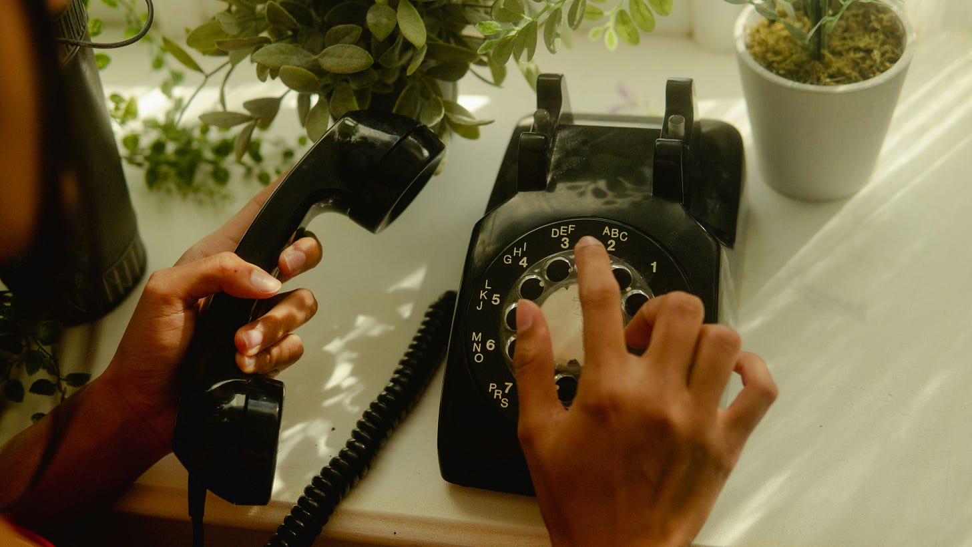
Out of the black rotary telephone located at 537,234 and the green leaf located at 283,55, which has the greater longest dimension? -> I'd go with the black rotary telephone.
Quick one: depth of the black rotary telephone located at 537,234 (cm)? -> Approximately 63.5 cm.
